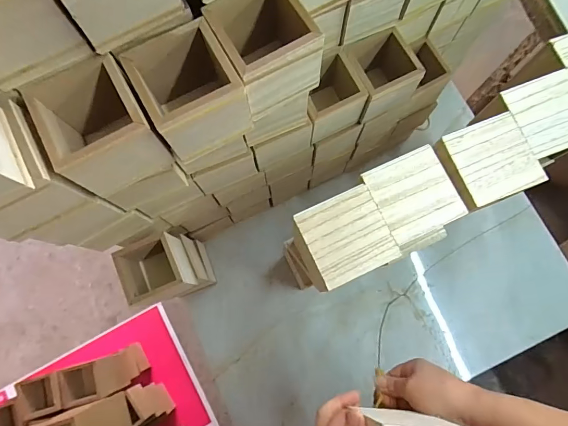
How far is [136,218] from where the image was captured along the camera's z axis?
0.557m

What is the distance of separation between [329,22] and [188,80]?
0.712ft

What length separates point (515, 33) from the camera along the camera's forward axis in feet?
4.355

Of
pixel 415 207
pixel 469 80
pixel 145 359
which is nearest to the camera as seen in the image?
pixel 415 207

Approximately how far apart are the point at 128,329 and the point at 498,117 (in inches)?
52.21

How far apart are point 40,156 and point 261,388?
0.670 m

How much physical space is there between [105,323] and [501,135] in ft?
4.564

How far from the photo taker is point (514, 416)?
1.240ft

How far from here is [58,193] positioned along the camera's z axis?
0.367m

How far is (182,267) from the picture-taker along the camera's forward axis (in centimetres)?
61.9

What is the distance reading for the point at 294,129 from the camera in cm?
53.4

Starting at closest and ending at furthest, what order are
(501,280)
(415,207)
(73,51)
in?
(73,51) → (415,207) → (501,280)

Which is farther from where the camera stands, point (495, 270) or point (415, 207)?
point (495, 270)

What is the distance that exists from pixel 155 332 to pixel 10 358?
52.0 cm

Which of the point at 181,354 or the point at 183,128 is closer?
the point at 183,128

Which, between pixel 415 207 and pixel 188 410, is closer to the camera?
pixel 415 207

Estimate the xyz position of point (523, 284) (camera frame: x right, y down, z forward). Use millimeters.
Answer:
(567, 169, 889)

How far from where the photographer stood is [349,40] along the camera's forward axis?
1.832 feet

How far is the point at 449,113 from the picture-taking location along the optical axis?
1.011 metres

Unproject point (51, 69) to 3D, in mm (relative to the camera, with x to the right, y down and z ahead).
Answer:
(-217, -134, 351)

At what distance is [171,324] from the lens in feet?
4.511

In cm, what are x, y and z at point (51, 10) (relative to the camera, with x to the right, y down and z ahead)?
(-18.6, -16.2, 30.1)

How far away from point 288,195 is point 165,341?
83.7 centimetres
